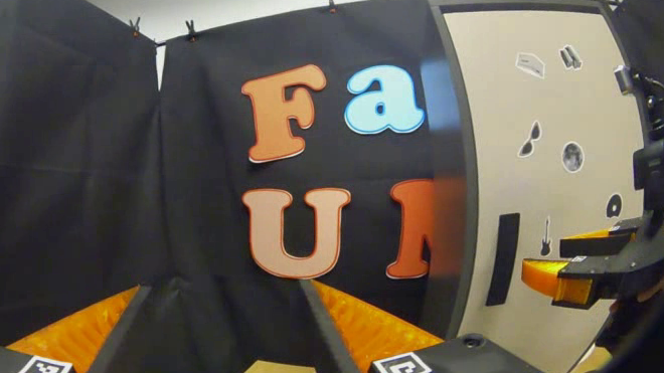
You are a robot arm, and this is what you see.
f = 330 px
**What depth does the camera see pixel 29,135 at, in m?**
Depth: 0.453 metres.

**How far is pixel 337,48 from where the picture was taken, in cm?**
It's about 94.8 centimetres away.

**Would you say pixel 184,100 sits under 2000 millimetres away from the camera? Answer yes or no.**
Yes

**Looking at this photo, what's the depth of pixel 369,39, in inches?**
The depth is 36.9 inches.

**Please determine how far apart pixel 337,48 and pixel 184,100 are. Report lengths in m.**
roughly 0.564 metres

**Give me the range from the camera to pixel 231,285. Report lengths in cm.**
Depth: 96.8 centimetres.

